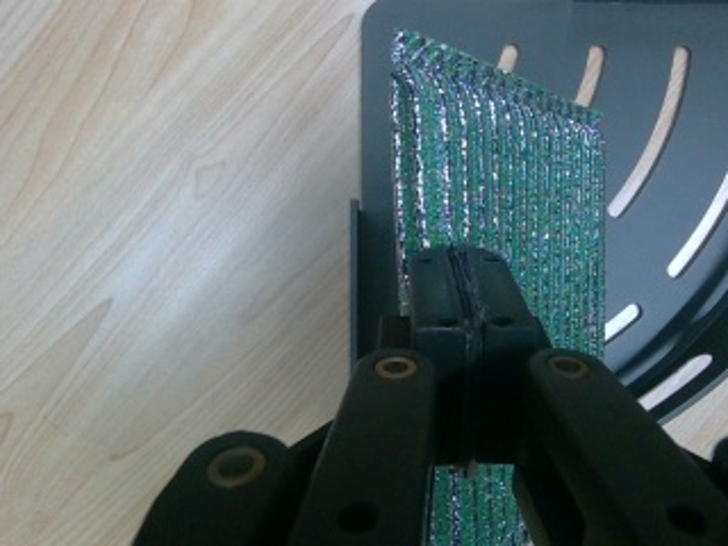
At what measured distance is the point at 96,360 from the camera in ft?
0.80

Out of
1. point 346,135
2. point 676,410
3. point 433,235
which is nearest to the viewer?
point 433,235

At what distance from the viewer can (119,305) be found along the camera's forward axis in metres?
0.24

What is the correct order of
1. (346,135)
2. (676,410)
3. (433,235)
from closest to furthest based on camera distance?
(433,235) → (676,410) → (346,135)

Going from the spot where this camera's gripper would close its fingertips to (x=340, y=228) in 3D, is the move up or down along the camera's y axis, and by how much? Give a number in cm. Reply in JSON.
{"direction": "up", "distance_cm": 2.8}

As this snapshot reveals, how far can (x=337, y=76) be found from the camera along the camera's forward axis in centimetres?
23.4

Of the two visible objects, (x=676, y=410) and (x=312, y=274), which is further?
(x=312, y=274)

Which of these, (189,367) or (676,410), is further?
(189,367)

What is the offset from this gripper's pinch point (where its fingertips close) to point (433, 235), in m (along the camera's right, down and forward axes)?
(-0.002, -0.017, 0.015)

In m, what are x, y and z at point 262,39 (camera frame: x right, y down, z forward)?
(-0.047, -0.110, 0.237)

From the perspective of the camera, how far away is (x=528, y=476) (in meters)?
0.07

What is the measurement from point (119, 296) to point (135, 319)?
13 millimetres

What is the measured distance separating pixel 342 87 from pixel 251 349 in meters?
0.13

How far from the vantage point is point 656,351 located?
221mm

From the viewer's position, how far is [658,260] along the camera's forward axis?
22.1cm

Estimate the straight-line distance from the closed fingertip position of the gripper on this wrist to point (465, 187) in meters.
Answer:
0.04

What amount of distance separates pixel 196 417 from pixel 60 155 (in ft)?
0.46

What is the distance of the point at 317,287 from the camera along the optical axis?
0.24 meters

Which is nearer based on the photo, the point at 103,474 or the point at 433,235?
the point at 433,235

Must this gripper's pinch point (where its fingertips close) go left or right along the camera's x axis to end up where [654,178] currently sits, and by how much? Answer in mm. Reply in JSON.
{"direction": "right", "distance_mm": 117}

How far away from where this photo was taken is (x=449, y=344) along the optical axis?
0.08 meters

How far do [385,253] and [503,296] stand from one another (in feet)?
0.47

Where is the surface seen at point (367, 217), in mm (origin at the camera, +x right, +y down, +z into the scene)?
(2, -26, 231)

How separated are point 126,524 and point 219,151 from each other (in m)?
0.18

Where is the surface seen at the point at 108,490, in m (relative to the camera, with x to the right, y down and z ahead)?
(-0.121, 0.103, 0.245)

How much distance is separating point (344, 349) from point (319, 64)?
0.14 metres

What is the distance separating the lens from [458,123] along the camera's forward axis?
5.31 inches
